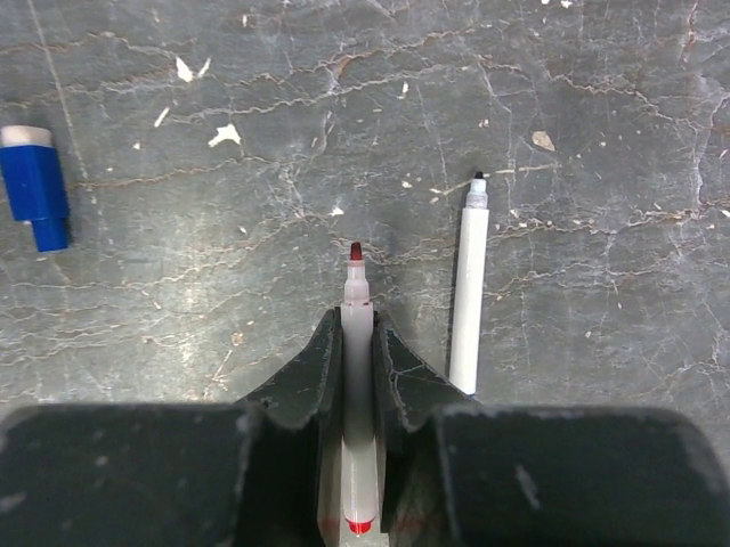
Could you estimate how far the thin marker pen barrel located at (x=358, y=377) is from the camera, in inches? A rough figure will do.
I'd estimate 5 inches.
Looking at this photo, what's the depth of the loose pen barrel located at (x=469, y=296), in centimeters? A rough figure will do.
Approximately 16 centimeters.
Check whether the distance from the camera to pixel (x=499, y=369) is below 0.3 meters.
yes
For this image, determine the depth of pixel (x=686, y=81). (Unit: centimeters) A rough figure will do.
16 centimeters, roughly.
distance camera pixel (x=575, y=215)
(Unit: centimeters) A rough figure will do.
Close to 16 centimeters.
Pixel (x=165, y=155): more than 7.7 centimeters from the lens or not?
yes
